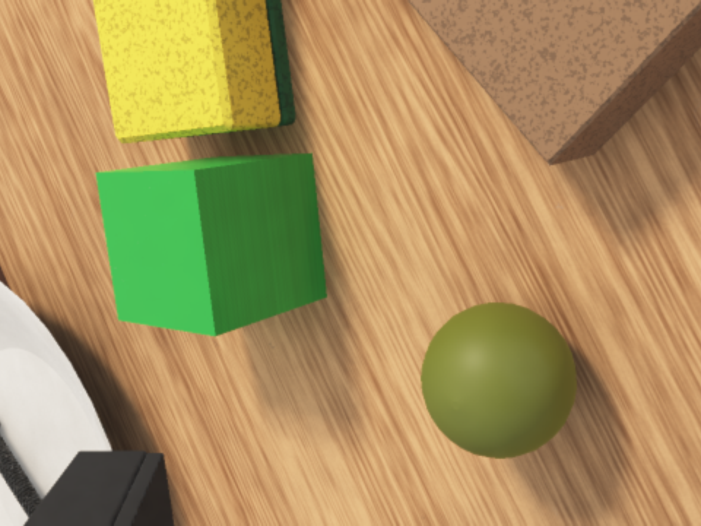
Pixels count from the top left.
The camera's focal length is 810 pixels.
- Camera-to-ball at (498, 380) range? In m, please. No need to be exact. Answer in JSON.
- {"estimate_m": 0.19}
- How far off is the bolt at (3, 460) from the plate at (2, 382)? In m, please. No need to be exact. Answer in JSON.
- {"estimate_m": 0.04}
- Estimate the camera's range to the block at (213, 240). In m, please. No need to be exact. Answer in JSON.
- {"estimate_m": 0.23}
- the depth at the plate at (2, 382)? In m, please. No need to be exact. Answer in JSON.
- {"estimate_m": 0.43}
